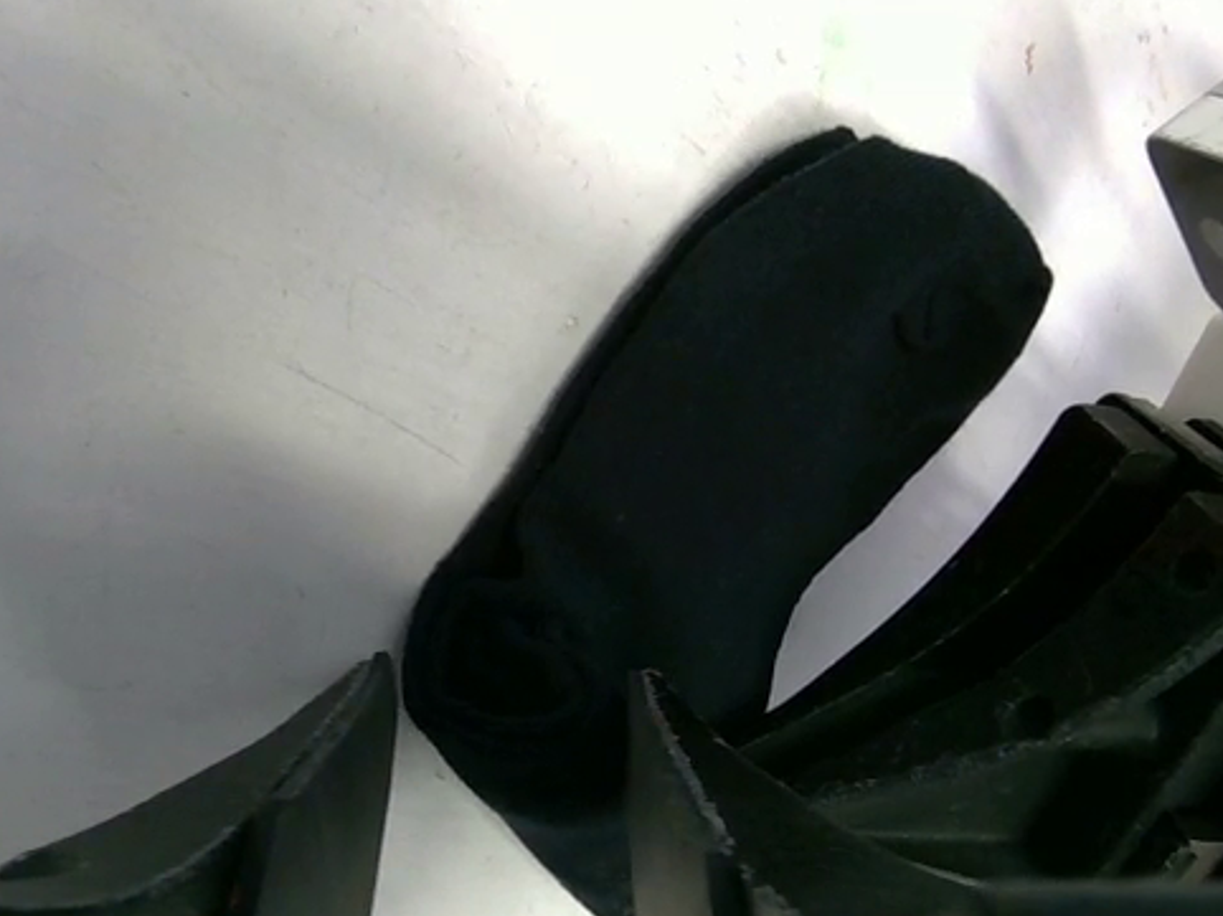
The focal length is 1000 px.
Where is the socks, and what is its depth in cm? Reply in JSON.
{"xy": [754, 440], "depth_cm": 18.3}
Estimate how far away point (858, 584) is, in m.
0.244
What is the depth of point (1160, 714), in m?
0.161
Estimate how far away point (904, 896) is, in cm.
6.6
